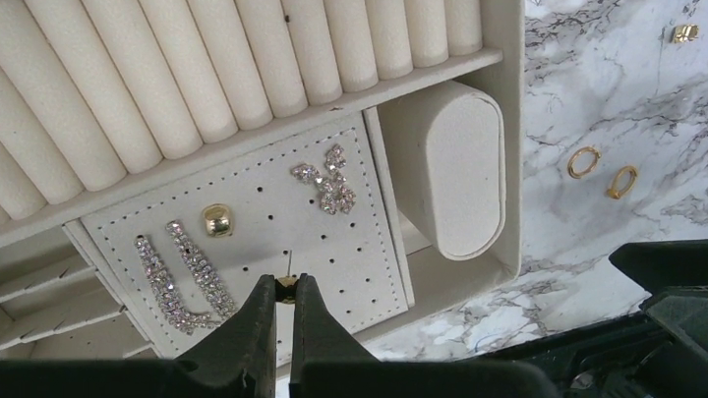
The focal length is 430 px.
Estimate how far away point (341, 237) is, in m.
0.168
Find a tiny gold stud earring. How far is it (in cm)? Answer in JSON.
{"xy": [617, 193], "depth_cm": 30.3}
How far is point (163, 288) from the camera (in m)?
0.155
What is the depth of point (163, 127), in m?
0.137
